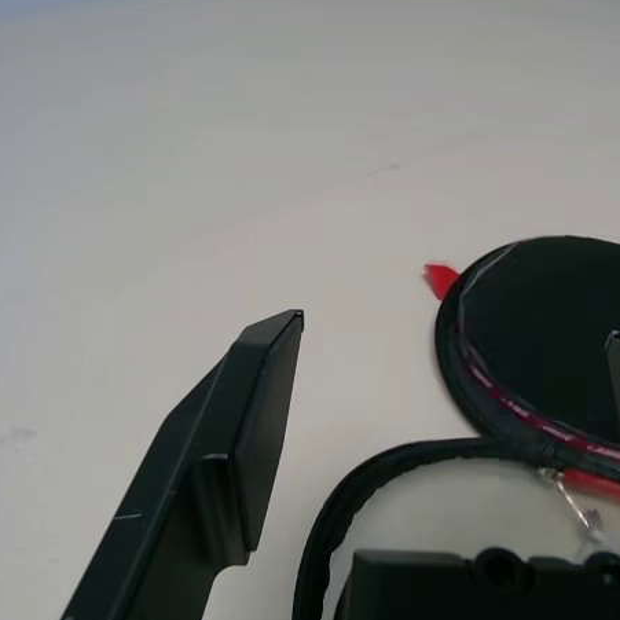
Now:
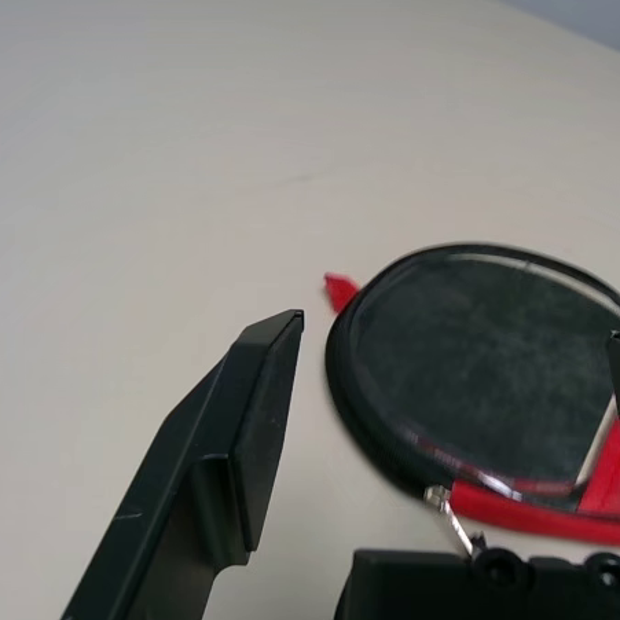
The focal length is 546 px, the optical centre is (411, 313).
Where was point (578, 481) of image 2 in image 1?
out of view
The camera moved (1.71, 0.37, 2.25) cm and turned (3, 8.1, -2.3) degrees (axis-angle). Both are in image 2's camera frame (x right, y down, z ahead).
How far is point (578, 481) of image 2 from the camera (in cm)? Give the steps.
Match in image 1: out of view, so can't triangulate
Depth ≈ 23.4 cm
